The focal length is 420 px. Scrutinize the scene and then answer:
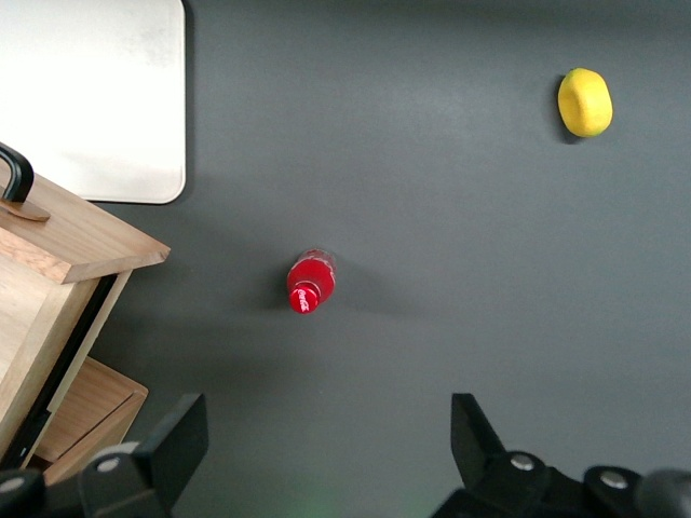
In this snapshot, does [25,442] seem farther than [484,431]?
Yes

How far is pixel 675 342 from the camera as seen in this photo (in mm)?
606

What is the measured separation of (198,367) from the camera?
591 mm

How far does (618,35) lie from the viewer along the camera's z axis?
0.544 meters

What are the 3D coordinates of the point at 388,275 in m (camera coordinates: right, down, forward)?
(0.052, 0.022, 0.580)

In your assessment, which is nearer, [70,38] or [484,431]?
[484,431]

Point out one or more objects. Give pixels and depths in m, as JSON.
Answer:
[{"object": "bottom drawer", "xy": [91, 416], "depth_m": 0.501}]

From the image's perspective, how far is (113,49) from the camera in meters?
0.528

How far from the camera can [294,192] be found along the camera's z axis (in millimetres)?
560

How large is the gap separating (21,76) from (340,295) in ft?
1.644

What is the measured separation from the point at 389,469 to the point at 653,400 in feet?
1.346

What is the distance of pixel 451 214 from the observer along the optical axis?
0.570m

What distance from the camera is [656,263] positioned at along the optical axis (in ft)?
1.931

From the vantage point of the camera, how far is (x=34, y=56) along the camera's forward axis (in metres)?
0.526

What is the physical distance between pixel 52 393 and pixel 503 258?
0.525 meters

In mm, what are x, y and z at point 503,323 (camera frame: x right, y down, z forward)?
(219, 91, 594)

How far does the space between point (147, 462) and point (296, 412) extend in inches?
20.79

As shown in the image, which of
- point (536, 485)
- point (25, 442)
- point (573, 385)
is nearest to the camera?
point (536, 485)
